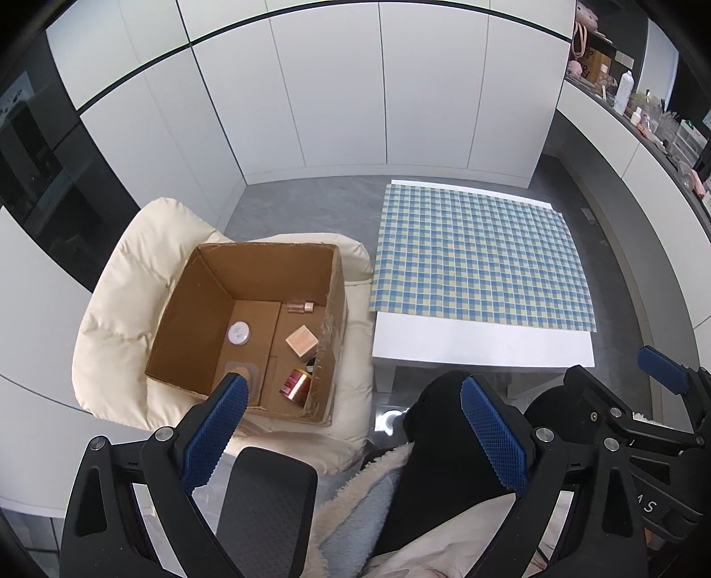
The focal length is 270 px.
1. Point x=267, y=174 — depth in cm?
149.8cm
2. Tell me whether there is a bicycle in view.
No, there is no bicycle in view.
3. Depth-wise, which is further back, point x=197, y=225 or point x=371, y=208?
point x=371, y=208
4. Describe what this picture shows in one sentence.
A pair of black gripper fingers with blue pads reaches over a room where an open cardboard box holding a few small items sits on a cream padded seat, beside a white table with a checked cloth.
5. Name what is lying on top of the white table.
A blue checked cloth.
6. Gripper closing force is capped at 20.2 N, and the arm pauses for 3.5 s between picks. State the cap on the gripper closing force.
20.2 N
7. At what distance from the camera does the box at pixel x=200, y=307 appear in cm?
51.0cm
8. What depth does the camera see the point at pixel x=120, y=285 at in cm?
41.0cm
